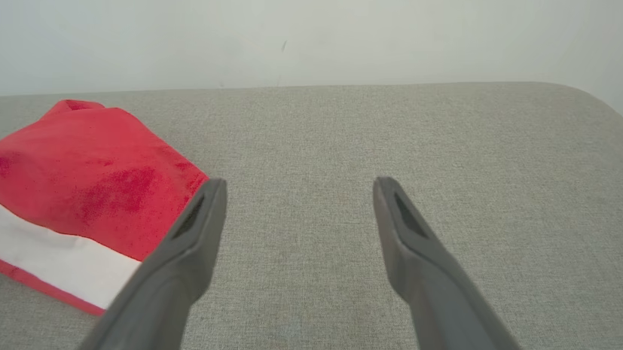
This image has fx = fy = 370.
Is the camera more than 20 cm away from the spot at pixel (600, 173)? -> yes
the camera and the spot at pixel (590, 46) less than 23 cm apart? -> no
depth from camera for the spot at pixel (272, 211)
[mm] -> Roughly 300 mm.
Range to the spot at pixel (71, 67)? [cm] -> Somewhere near 63.3 cm.
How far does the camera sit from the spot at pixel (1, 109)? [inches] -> The camera is 18.3 in from the spot at pixel (1, 109).
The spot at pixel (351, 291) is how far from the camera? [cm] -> 25.3 cm or so.
